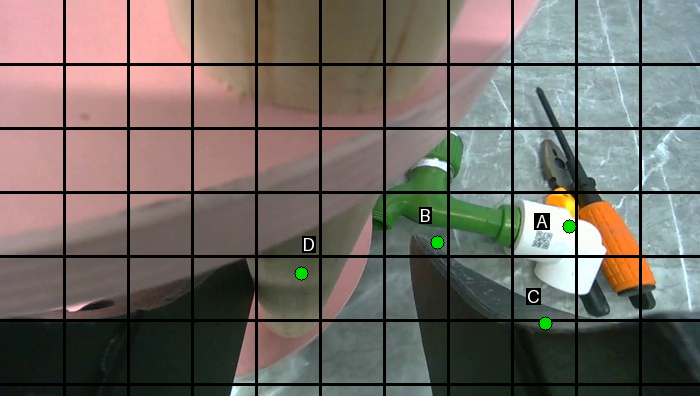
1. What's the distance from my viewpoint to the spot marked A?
22.1 cm or so.
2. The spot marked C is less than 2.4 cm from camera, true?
Nope.
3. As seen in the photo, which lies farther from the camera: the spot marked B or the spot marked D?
The spot marked B is the more distant one.
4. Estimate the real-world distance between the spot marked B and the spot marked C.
~19.2 cm
